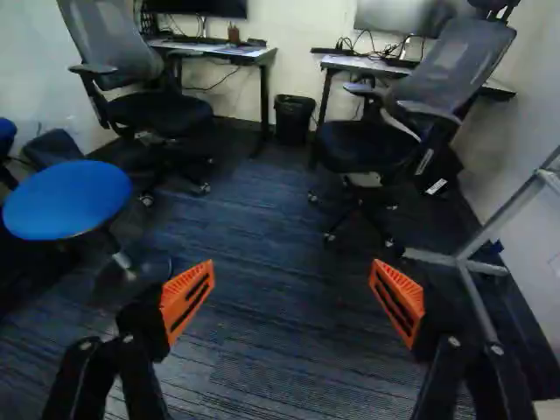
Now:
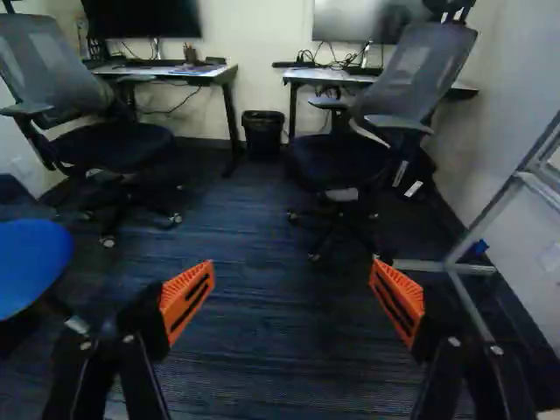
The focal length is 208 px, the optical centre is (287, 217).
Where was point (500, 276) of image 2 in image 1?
[510, 278]
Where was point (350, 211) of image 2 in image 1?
[369, 199]
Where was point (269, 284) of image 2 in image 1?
[286, 255]
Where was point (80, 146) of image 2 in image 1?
[133, 110]
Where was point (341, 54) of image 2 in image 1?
[381, 45]
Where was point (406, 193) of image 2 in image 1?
[428, 190]
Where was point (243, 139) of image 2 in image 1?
[273, 122]
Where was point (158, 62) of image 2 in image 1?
[203, 40]
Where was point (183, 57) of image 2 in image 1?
[226, 36]
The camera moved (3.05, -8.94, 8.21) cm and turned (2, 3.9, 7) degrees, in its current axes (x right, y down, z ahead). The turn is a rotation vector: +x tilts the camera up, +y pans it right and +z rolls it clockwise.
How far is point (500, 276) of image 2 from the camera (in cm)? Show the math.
In image 1: (510, 278)
Lens distortion: too large to triangulate
Depth ≈ 104.9 cm
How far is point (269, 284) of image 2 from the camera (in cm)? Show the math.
In image 1: (286, 255)
Lens distortion: small
With the camera's turn undone = (286, 255) rotated by (-2, -3.9, -7) degrees = (277, 263)
Parallax in y = 263 - 284 = -21 px
Pixels from centre = 263 - 217 = 46 px
Depth = (focal length * move down - pixels from centre * move ahead) / parallax = (208 * (-8.94) - 46 * 8.21) / (-21) = (-1859.52 - 377.66) / (-21) = -2237.18 / (-21) = 106.5 cm
